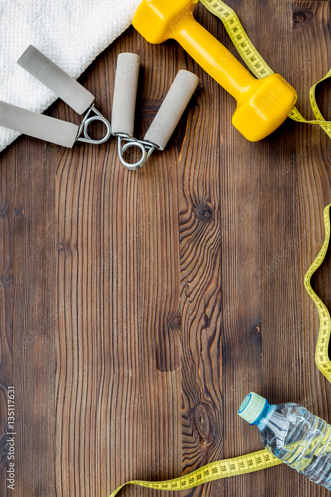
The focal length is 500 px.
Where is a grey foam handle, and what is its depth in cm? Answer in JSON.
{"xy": [125, 93], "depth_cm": 56.4}
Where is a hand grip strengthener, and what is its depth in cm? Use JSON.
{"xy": [161, 118], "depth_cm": 56.3}
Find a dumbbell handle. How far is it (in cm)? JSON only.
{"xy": [214, 57], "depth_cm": 55.9}
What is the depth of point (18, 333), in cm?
57.6
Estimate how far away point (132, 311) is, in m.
0.58
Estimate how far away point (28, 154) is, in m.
0.58
